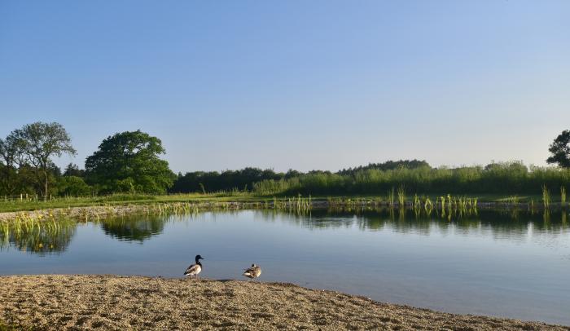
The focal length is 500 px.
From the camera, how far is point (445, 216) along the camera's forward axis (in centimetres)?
2669

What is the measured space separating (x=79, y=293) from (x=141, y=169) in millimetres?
47194

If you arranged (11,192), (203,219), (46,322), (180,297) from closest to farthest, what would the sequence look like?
(46,322)
(180,297)
(203,219)
(11,192)

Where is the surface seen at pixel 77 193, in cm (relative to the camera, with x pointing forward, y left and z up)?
(5756, 2407, -326)

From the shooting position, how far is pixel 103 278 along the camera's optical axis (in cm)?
1079

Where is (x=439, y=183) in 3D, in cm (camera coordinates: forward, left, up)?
(4153, -1293, -147)

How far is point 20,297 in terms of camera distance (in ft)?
27.9

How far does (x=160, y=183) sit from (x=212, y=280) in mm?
46471

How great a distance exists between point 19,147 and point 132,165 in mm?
12024

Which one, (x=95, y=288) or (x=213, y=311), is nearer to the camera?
(x=213, y=311)

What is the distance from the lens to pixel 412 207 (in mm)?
33219

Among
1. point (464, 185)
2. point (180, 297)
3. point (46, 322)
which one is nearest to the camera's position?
point (46, 322)

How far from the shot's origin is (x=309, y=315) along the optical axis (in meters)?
7.46

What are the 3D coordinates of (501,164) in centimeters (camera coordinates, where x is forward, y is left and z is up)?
(4028, -1757, 10)

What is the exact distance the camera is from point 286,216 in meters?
29.1

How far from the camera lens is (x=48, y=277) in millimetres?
10789

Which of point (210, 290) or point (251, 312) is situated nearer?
point (251, 312)

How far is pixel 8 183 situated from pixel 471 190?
4781 cm

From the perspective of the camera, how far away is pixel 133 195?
4306 centimetres

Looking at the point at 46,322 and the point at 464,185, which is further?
the point at 464,185

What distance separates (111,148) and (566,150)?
151 ft

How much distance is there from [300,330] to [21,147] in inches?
2174

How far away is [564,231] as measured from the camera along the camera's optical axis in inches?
749
